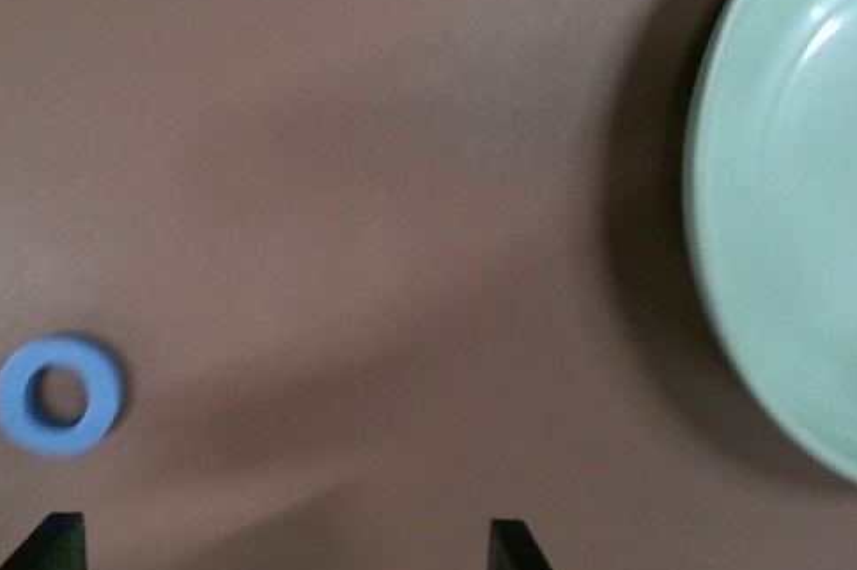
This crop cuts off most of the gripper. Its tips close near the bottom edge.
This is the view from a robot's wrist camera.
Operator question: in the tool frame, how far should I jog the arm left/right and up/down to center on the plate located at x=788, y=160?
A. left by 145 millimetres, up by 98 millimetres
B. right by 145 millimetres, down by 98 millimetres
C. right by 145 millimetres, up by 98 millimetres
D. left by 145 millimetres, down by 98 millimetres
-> C. right by 145 millimetres, up by 98 millimetres
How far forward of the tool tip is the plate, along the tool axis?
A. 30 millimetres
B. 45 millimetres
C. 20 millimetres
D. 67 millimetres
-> B. 45 millimetres
